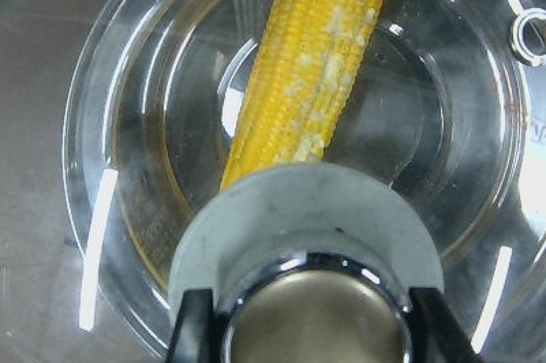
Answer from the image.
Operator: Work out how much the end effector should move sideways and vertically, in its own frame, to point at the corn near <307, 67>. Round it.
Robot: Right by 1 centimeter, up by 6 centimeters
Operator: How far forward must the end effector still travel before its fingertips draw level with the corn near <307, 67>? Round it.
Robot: Roughly 14 centimeters
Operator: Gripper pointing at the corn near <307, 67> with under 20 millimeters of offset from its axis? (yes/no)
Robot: No
